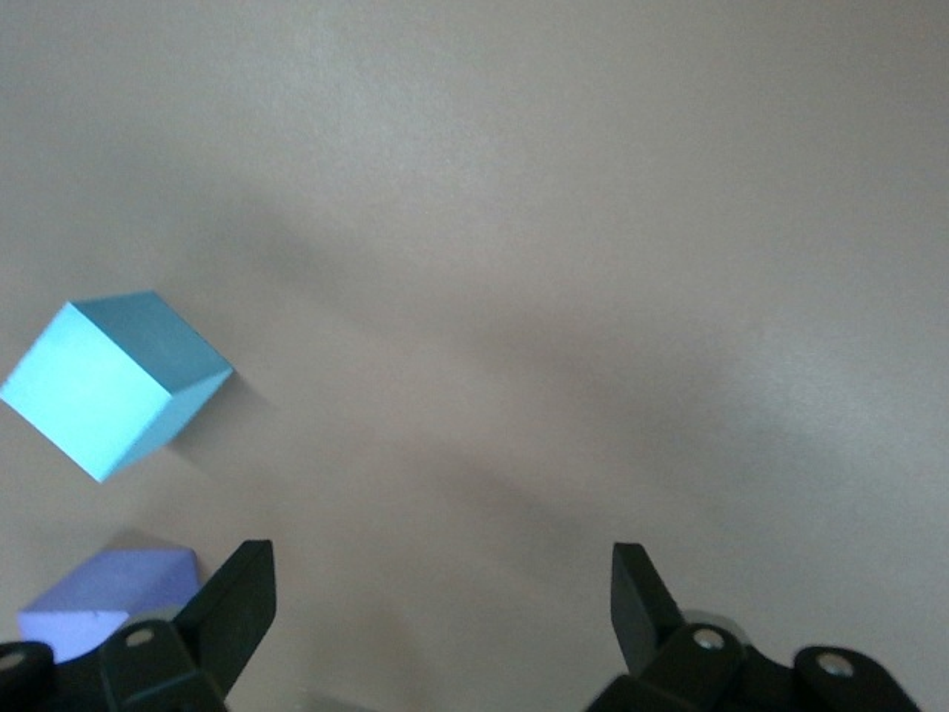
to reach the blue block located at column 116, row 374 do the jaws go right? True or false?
False.
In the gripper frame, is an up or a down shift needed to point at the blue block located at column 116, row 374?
Up.
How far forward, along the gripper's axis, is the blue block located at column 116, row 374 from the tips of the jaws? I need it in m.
Approximately 0.093 m.
